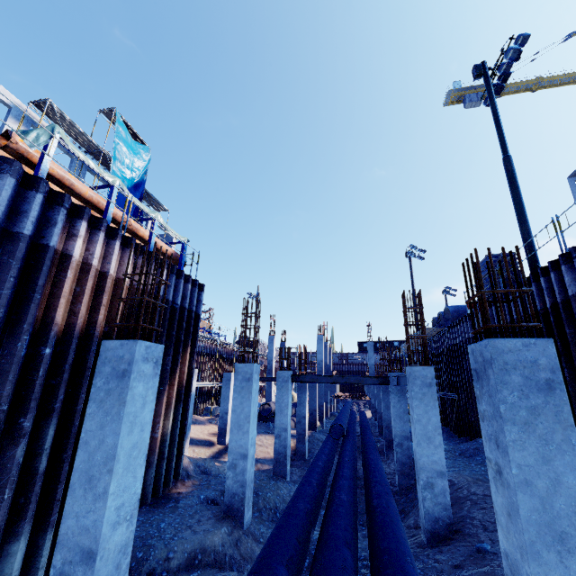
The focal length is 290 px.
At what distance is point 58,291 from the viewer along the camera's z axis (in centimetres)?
596

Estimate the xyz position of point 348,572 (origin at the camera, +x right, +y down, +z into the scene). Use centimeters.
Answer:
(81, 380, 384)

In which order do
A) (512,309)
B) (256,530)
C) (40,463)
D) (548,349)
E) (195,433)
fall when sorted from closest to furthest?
1. (548,349)
2. (40,463)
3. (256,530)
4. (512,309)
5. (195,433)

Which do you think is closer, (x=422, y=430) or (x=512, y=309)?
(x=422, y=430)

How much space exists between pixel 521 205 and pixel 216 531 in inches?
589

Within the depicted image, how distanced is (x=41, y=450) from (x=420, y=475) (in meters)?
8.17

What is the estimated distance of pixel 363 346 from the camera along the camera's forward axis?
62750mm

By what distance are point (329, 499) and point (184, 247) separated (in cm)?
975

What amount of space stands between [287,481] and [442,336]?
13.9 metres

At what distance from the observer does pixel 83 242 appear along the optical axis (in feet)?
21.9

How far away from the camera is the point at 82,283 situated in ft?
21.4

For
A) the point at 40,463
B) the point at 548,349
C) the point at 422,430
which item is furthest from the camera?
the point at 422,430

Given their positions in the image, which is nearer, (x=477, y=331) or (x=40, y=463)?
(x=477, y=331)

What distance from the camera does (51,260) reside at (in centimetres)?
583

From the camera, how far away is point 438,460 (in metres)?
6.98

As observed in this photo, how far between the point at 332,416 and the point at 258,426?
15031mm

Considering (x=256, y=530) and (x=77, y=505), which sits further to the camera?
(x=256, y=530)

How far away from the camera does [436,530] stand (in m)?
6.58

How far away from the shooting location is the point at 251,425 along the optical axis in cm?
829

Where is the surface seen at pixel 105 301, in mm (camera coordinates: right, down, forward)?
(-4447, 340, 7027)

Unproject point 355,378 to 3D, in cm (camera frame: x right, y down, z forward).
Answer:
(304, 404, 1287)

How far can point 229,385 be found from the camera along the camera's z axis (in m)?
18.8

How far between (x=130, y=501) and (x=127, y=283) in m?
5.55
